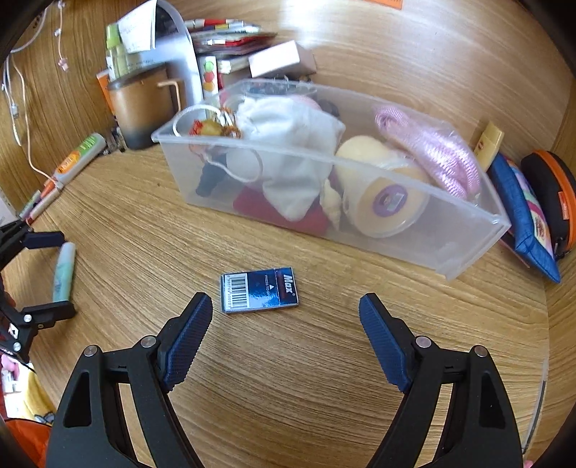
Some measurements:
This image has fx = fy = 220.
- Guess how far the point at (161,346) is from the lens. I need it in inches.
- 2.6 in
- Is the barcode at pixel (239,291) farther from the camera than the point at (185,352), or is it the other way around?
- the barcode at pixel (239,291)
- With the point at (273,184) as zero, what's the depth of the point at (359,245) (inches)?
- 0.9 in
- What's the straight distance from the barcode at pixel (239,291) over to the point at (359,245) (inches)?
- 3.7 in
